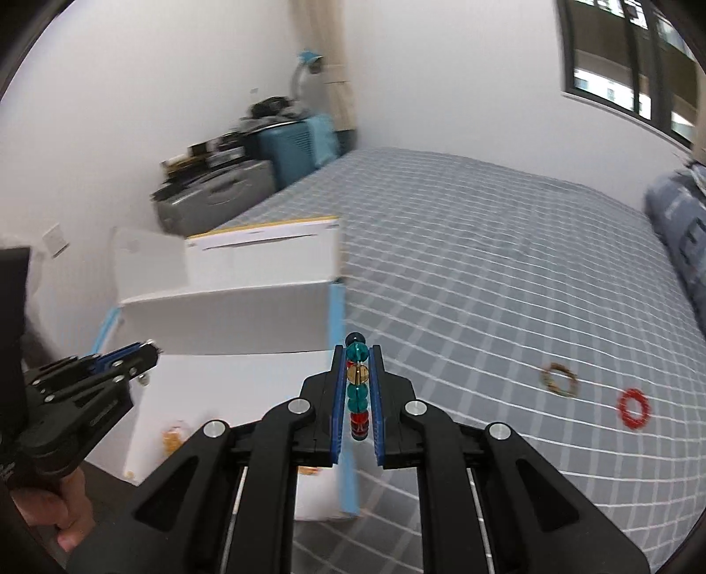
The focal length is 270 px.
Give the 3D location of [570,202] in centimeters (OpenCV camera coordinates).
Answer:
(75.2, -30.7, 72.7)

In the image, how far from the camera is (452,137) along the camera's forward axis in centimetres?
100.1

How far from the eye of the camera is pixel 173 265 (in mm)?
453

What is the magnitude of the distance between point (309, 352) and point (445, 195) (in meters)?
0.696

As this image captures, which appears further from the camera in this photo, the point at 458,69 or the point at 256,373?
the point at 458,69

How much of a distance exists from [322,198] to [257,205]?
22.7 centimetres

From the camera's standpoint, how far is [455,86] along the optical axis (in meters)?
0.849

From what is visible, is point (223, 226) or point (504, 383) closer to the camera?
point (504, 383)

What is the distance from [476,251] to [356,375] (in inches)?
21.43

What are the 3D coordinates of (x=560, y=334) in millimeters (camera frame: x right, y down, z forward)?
(331, 78, 359)

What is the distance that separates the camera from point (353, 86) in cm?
105.9

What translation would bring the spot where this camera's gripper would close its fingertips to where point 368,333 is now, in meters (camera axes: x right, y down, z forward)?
(0.010, 0.029, 0.264)

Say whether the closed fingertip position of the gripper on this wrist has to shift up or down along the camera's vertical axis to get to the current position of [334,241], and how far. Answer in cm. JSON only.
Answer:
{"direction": "up", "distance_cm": 12.5}

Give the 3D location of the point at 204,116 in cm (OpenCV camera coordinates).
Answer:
(-64.2, -70.4, 81.7)

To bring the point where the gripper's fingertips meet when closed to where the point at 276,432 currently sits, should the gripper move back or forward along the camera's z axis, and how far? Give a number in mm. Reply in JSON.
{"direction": "back", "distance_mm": 68}

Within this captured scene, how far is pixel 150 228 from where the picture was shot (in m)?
0.808

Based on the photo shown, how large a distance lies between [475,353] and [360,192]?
687 mm

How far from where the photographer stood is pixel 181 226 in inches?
27.95

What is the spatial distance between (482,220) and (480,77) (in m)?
0.674

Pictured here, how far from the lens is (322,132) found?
3.502ft

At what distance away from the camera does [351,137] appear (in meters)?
1.249

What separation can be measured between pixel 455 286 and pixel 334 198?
1.794ft

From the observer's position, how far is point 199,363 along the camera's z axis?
351 millimetres

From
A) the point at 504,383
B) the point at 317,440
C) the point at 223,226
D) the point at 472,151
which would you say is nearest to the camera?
the point at 317,440

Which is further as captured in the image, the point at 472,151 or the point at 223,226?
the point at 472,151

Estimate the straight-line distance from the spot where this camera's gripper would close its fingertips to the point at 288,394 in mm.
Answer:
231

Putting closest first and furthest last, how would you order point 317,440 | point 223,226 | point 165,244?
point 317,440, point 165,244, point 223,226
